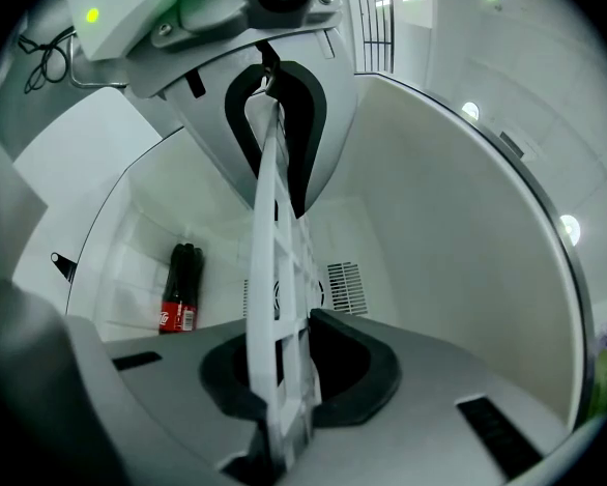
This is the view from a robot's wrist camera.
The surface at [391, 169] is how far from the surface at [443, 261]? around 4.4 inches
The surface at [426, 239] is how far from the surface at [371, 112]? around 6.2 inches
The surface at [405, 259] is how far from the surface at [265, 177]? around 6.7 inches
Which of the surface at [405, 259] and the surface at [426, 239] is the camera farther from? the surface at [405, 259]
Which is more close to camera, the surface at [371, 112] or the surface at [265, 177]? the surface at [265, 177]
the depth at the surface at [391, 169]? around 5.9 inches
What's the depth to the surface at [443, 261]? around 3.8 inches
At what distance from the camera does the surface at [163, 221] appear? around 9.7 inches
